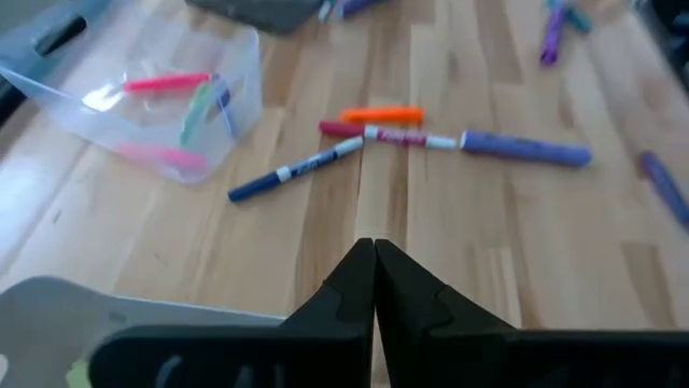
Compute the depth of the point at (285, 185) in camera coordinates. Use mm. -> About 318mm.
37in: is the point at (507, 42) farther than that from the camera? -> no
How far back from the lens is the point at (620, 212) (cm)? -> 31.0cm from the camera.
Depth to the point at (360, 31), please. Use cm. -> It's 44.6cm away.
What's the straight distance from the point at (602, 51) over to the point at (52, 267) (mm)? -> Roughly 626mm in a straight line.
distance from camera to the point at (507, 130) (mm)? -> Estimated at 361mm.
